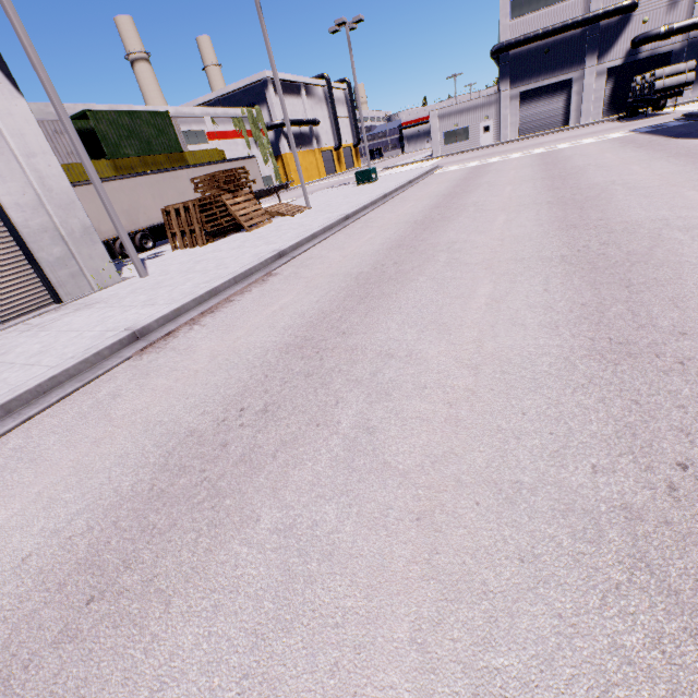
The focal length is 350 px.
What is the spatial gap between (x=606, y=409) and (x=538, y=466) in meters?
0.87

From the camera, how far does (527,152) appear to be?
24656 millimetres

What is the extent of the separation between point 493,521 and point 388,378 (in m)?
1.86

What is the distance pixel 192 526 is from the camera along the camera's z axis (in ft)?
8.78

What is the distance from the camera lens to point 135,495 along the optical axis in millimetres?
3092

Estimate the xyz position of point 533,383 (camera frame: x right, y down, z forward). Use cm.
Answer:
(173, 32, 327)

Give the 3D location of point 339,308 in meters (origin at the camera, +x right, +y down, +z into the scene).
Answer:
(-0.16, -0.70, 6.02)

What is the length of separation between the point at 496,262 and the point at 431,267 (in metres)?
1.19

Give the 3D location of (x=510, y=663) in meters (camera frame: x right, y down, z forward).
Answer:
(0.75, 1.46, 1.62)

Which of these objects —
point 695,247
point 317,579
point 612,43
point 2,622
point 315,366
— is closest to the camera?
point 317,579

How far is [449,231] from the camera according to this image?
9109mm

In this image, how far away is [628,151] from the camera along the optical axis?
585 inches

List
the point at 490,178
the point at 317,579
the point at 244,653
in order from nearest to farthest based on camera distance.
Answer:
the point at 244,653 → the point at 317,579 → the point at 490,178

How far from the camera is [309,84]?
62.5 m

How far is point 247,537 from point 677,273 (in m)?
5.90

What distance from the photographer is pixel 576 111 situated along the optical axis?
37.9 m

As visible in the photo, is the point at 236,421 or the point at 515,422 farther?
the point at 236,421

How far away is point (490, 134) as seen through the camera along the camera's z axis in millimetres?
41875

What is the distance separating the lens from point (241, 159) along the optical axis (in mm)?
26688

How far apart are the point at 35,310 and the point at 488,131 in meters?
47.8

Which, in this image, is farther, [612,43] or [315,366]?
[612,43]

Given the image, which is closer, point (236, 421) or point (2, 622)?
point (2, 622)

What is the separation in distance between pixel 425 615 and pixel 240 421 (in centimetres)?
253
